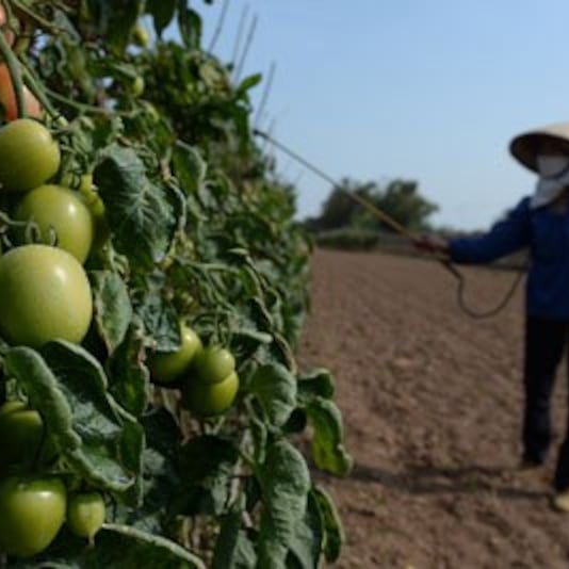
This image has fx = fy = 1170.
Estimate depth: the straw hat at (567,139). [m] It's 4.747 metres away.
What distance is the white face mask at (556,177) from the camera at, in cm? Roughly 482.9 centimetres from the viewpoint.
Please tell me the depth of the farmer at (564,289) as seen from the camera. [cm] 473.1 centimetres.
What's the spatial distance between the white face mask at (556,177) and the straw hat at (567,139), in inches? About 6.7 inches apart.
